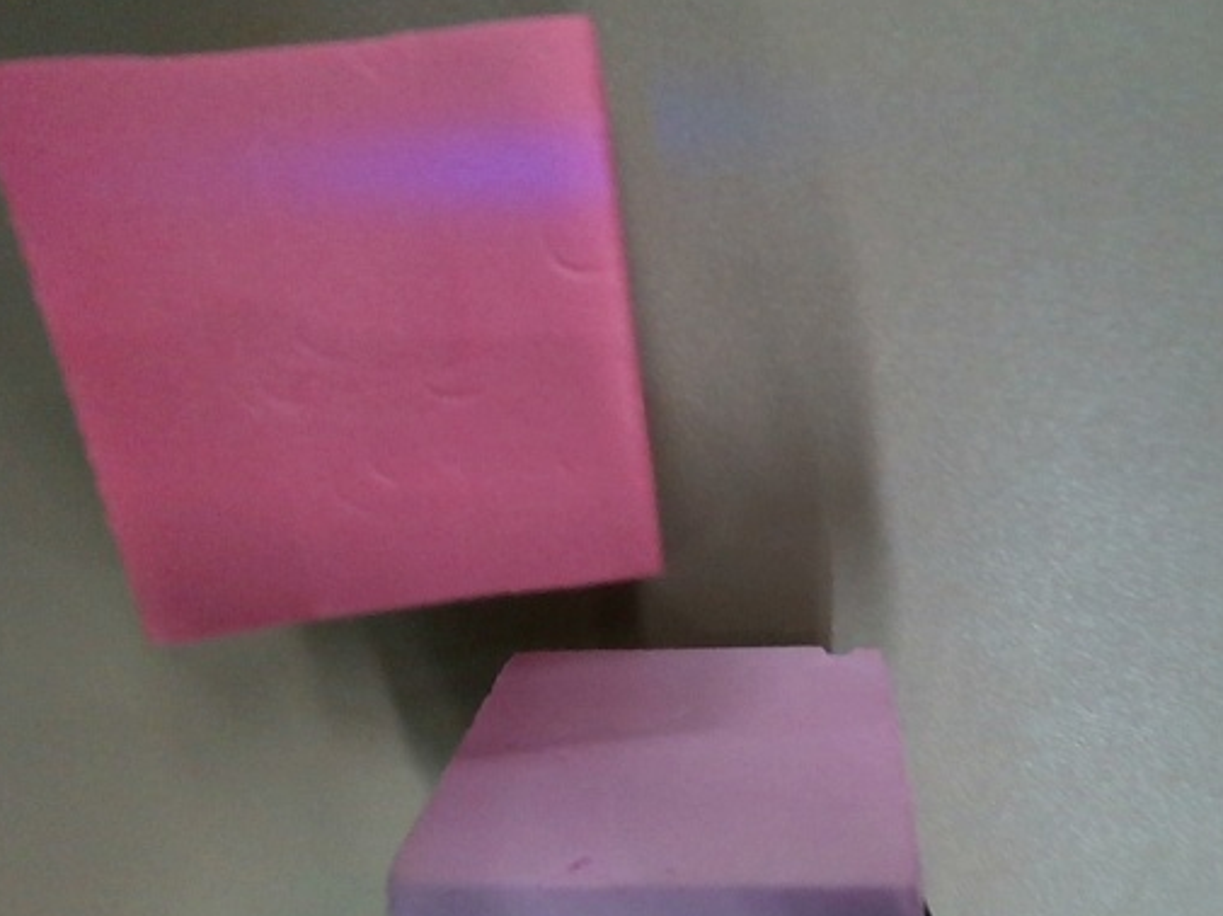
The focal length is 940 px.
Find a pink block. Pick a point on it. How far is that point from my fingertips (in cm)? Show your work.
Where the fingertips would meet: pixel (687, 895), depth ≈ 16.4 cm
Pink block: pixel (325, 270), depth ≈ 10.0 cm
Ahead = object depth − fingertip depth = 10.0 − 16.4 = -6.4 cm
Right of the fingertips ≈ -3.4 cm
Down from the fingertips ≈ -9.0 cm
Straight-line distance = √(ahead² + right² + down²) = √((-6.4)² + (-3.4)² + (-9.0)²) = 11.6 cm
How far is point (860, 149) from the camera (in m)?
0.15
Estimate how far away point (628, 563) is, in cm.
11.1
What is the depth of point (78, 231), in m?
0.10
